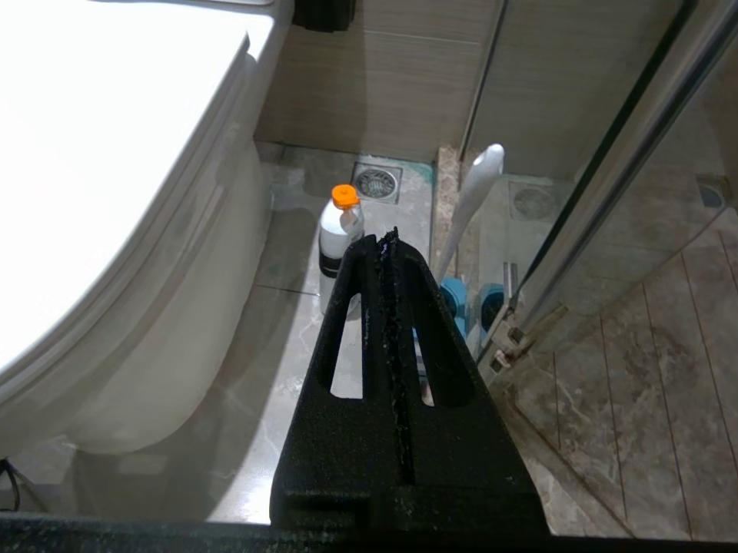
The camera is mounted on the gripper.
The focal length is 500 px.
- Can you tell how far the toilet brush is from the camera? A rough figure will do. Tell me briefly. Not visible? Then just say "n/a".
- The depth is 443 millimetres.
- How far do you reckon pixel (721, 500) is from pixel (148, 262)? A rough figure will do. Tell me briefly.
- It comes to 808 millimetres.
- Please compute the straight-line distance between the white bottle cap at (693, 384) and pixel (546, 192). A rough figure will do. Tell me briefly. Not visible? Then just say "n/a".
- n/a
- How far back from the lens is pixel (643, 306)? A rough figure will do. Tell me briefly.
- 877 millimetres.
- Check whether the camera can see a floor drain. (yes/no)
- Yes
- Find an orange cap and give the pixel. Not visible? Then just say "n/a".
- (344, 196)
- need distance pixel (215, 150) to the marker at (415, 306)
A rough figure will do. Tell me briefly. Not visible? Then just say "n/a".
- n/a
